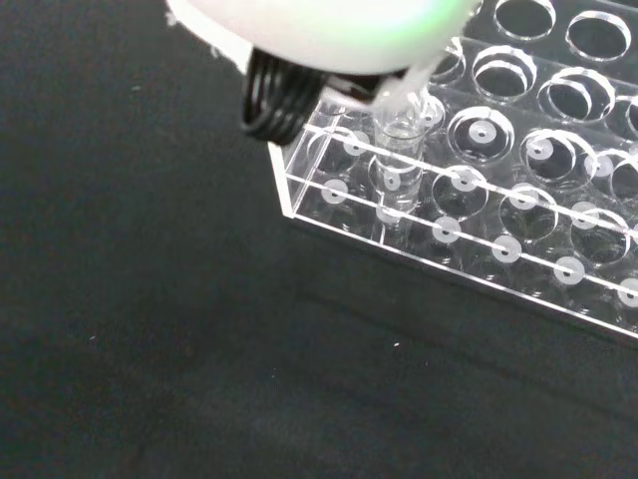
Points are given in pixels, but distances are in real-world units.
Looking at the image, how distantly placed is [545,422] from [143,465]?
14.0 cm

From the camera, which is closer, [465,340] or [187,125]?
[465,340]

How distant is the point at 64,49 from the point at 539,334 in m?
0.252

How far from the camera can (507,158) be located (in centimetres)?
26.2

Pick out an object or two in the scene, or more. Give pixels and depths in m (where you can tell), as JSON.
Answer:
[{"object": "clear test tube", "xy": [398, 149]}, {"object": "rack", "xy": [519, 250], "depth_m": 0.243}]

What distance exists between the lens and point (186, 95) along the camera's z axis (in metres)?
0.283

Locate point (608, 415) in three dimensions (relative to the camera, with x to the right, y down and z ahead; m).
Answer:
(0.101, 0.062, 0.216)

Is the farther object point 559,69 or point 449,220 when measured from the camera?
point 559,69

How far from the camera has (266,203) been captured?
0.843 ft

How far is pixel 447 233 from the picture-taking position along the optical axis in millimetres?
248

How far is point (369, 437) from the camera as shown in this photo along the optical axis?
0.701 feet

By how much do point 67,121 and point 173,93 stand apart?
4.9cm

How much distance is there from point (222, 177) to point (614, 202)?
16.4 cm

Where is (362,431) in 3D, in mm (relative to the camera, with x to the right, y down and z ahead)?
(14, 67, 215)

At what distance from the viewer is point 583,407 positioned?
0.713ft

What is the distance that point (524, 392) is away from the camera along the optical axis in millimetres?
220

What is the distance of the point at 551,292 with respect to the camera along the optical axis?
23.6 cm
